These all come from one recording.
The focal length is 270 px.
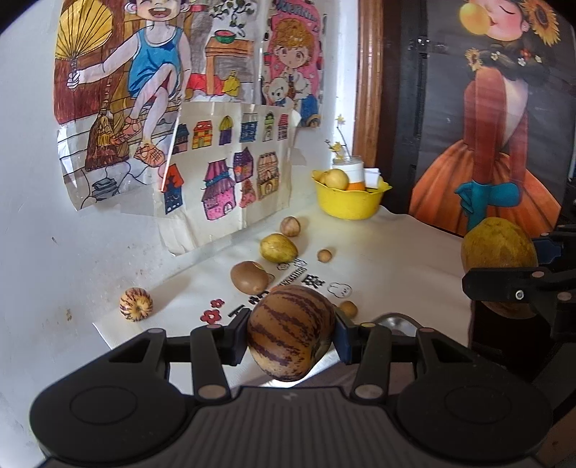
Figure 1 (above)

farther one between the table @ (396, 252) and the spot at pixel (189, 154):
The table @ (396, 252).
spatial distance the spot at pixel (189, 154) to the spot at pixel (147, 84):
141 millimeters.
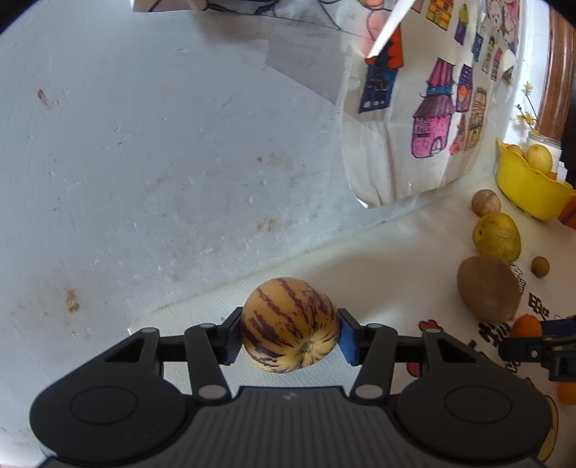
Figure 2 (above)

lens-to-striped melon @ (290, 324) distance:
111 millimeters.
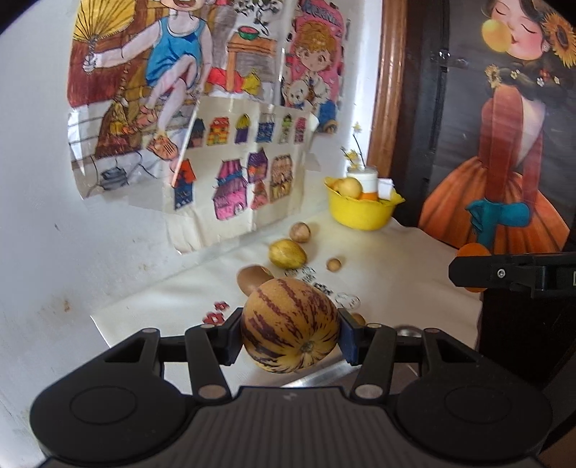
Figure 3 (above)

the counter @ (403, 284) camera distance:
489 millimeters.
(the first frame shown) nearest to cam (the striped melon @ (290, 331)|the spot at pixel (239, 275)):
The striped melon @ (290, 331).
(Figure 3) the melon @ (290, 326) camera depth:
112 millimeters.
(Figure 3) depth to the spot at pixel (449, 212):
842 millimeters.
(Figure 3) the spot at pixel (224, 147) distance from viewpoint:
423 millimeters.
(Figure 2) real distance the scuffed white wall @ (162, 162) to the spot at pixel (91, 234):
56 millimeters.
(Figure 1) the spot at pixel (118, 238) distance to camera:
350 millimeters.
